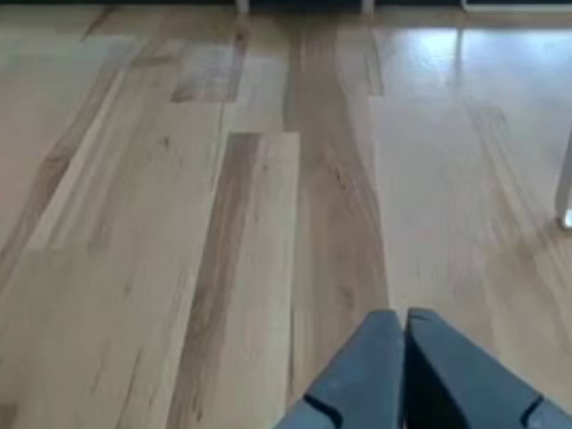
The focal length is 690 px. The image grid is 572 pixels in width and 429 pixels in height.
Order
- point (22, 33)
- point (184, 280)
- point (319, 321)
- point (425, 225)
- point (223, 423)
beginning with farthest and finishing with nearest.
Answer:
1. point (22, 33)
2. point (425, 225)
3. point (184, 280)
4. point (319, 321)
5. point (223, 423)

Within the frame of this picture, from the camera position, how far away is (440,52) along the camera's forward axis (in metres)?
0.521

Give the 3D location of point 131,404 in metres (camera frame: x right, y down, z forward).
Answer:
(-0.058, 0.073, 0.271)

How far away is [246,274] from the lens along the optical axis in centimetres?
32.7

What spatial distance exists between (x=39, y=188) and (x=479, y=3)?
0.403 metres

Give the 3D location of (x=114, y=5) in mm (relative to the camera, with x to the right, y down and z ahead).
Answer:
(-147, -181, 616)

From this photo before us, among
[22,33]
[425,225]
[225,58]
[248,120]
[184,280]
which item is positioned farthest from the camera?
[22,33]

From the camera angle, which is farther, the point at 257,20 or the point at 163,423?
the point at 257,20

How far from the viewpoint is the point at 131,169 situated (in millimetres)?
406

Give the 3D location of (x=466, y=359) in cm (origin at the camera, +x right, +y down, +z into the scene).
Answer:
(2.2, 1.8, 8.4)

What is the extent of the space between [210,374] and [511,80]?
1.046 feet

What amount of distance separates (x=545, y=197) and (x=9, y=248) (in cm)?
27.7

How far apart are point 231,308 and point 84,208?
0.114 meters

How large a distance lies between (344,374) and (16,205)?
0.335 meters

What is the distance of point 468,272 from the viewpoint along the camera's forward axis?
1.054ft

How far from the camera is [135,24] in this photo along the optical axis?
1.900 ft

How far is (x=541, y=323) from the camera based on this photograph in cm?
29.2

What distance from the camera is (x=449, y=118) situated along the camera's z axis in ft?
1.441

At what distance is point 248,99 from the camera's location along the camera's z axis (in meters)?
0.470

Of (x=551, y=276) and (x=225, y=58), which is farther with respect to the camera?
(x=225, y=58)

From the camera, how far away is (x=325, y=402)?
0.074 m

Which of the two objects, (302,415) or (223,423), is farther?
(223,423)

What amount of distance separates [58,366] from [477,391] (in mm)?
244
